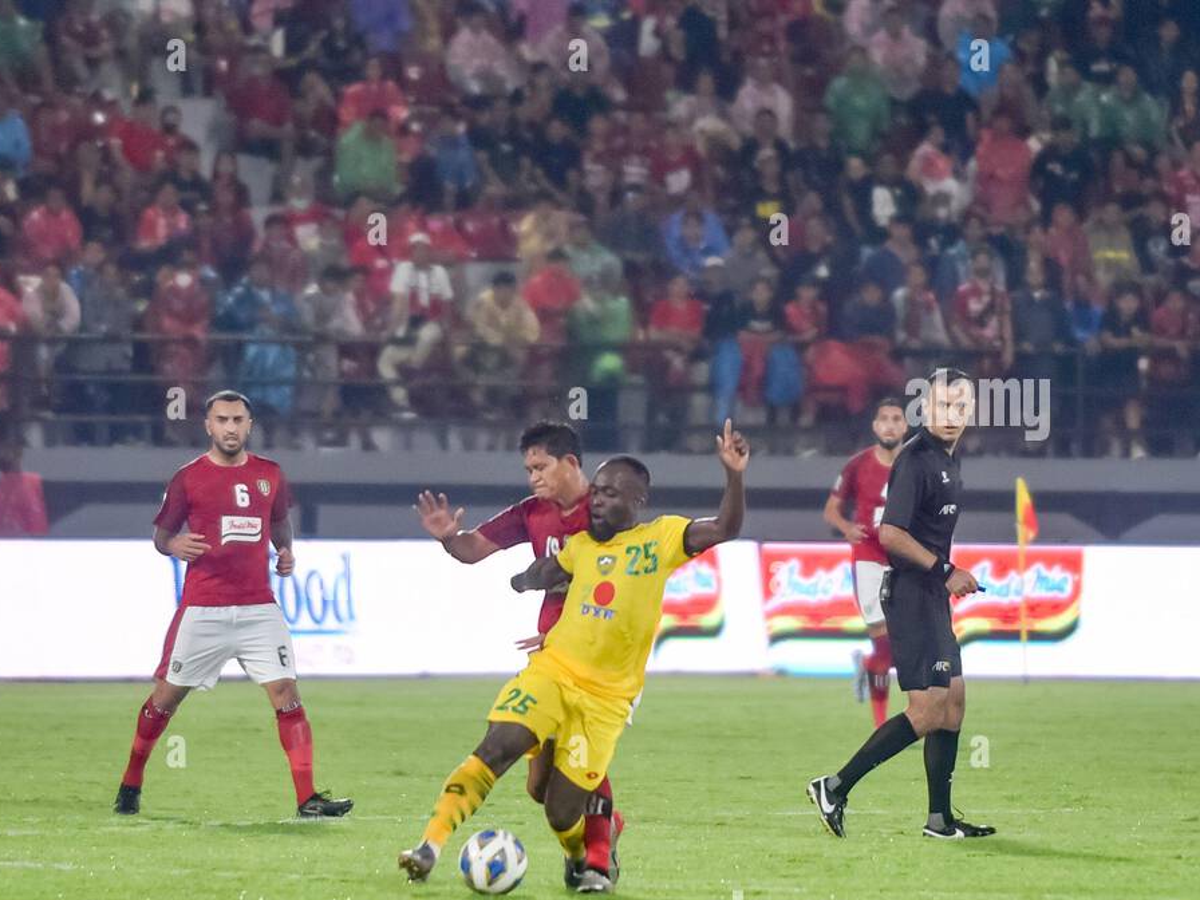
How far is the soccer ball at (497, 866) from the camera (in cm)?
1078.9
